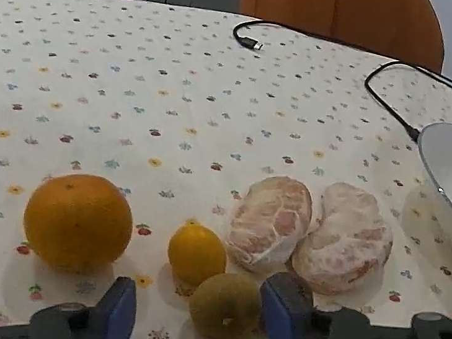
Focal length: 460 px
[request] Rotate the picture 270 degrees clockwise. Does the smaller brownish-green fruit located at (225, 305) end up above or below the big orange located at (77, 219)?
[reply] Above.
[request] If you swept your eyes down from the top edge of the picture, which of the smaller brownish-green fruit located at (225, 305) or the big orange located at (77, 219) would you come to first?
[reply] The big orange.
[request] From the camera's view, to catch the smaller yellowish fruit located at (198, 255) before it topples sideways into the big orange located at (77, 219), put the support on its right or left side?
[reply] Left.
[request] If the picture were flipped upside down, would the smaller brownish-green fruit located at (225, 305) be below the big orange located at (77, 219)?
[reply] No.
